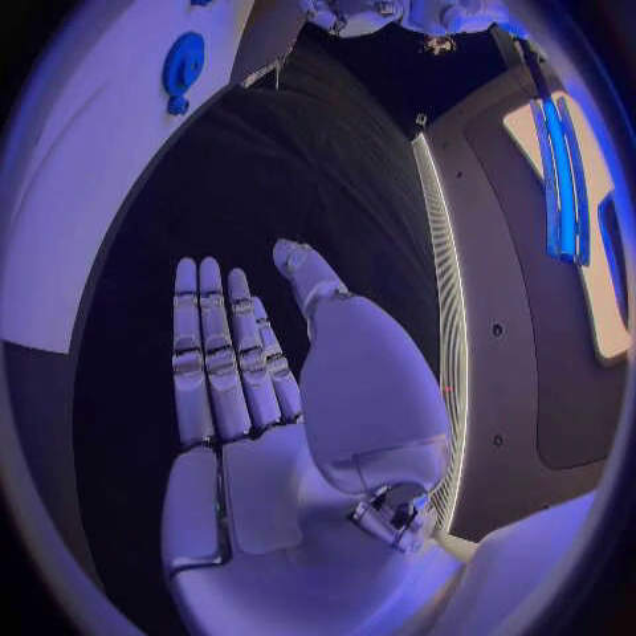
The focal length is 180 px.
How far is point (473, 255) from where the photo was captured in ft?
4.415

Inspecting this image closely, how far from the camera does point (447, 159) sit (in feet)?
5.336

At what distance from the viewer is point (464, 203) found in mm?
1444

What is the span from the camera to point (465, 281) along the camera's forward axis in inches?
55.63

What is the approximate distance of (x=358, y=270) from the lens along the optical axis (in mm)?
846

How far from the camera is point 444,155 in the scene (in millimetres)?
1662
